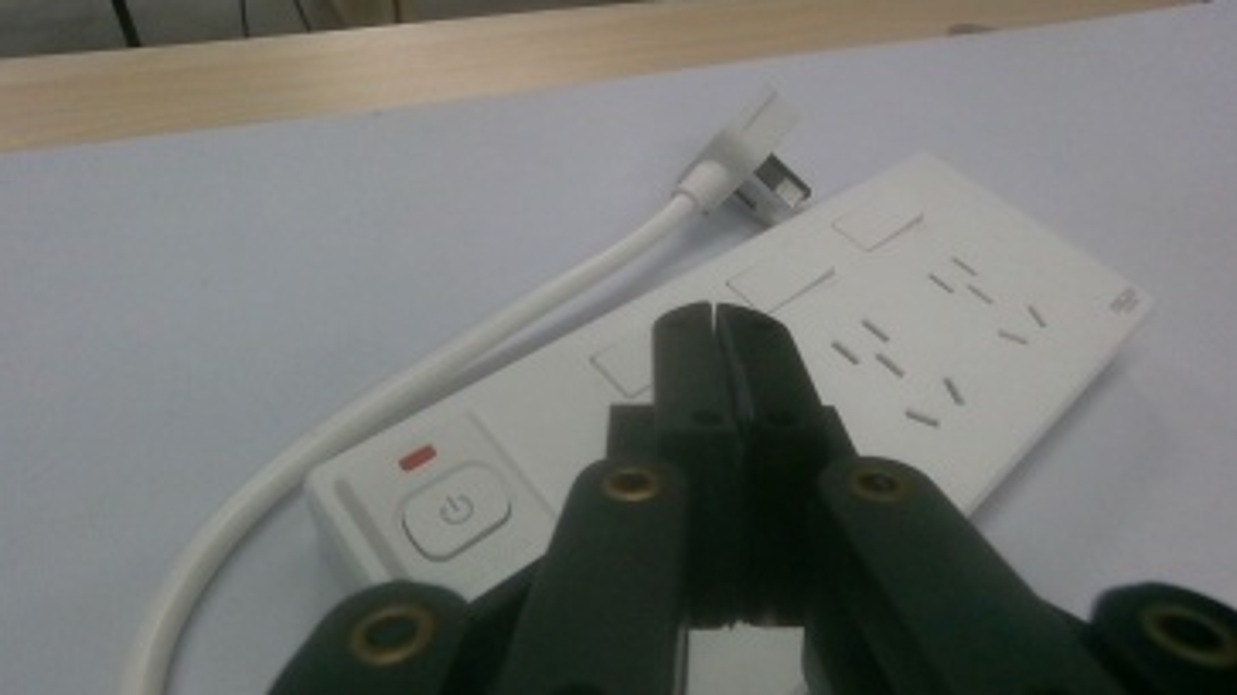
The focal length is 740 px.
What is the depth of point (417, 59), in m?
0.326
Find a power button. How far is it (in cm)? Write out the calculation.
Location: (458, 509)
Edges: (411, 541), (502, 480)
Size in the image = √((502 - 411)² + (541 - 480)²) = 110 px
Physical size ≈ 1.9 cm
Distance = focal length · physical size / size in the image = 740 · 1.9 / 110 = 12.8 cm
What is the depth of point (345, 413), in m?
0.169
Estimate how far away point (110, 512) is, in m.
0.154
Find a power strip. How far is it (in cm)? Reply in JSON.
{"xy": [959, 321], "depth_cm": 19.3}
